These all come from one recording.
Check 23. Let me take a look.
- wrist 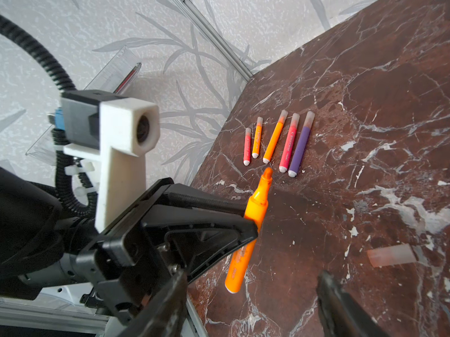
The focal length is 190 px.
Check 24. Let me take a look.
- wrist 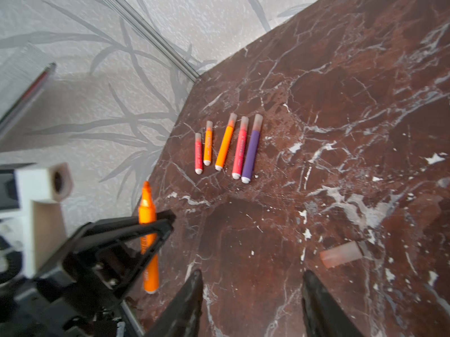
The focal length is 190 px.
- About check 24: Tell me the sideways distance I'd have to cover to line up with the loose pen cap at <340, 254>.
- right by 9.1 cm
